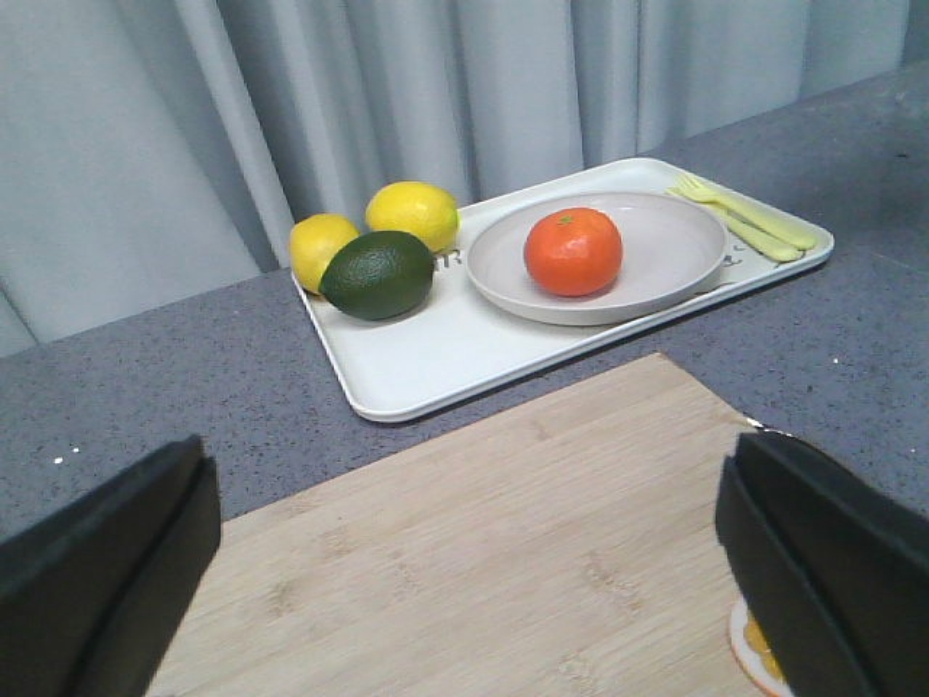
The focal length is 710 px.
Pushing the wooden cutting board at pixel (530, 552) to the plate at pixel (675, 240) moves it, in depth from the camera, farther
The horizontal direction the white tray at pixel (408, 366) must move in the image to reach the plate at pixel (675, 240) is right.
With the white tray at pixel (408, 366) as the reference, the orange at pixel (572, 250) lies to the right in the picture.
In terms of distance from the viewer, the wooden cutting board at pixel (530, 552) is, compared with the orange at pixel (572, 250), closer.
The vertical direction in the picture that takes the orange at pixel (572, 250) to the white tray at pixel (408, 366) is down.
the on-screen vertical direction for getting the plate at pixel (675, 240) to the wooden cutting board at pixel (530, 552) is down
